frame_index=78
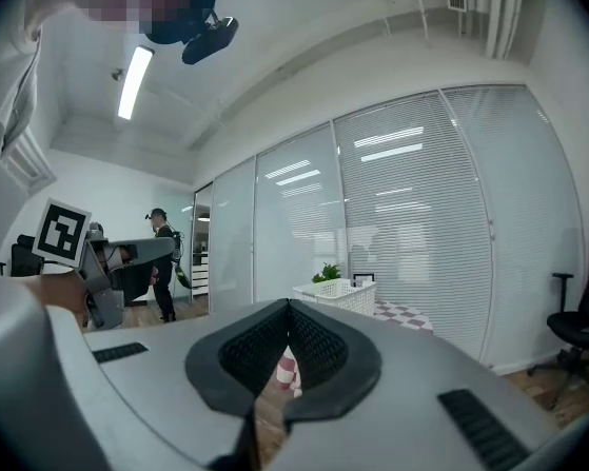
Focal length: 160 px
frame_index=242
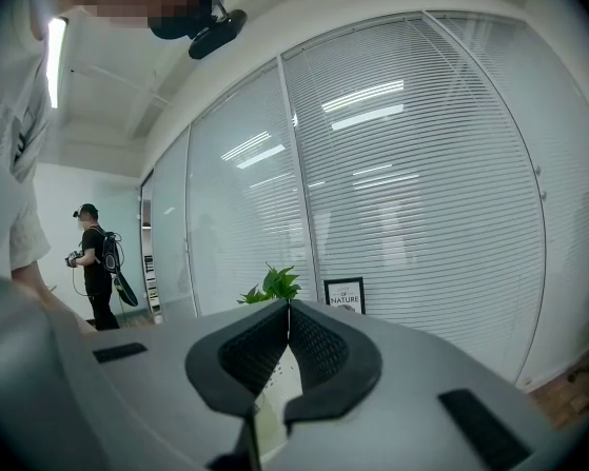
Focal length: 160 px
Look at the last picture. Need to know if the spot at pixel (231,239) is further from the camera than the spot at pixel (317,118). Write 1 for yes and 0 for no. 1
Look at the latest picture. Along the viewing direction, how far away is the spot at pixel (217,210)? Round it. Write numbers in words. one hundred two centimetres
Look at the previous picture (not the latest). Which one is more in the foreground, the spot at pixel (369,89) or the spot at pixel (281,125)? the spot at pixel (369,89)
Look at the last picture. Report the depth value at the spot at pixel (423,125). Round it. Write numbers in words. forty-six centimetres
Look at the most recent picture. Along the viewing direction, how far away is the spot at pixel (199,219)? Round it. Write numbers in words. one hundred thirteen centimetres
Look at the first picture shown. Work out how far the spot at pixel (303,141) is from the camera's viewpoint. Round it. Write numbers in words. one hundred fifty-seven centimetres
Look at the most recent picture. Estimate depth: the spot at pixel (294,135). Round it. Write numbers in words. seventy-two centimetres
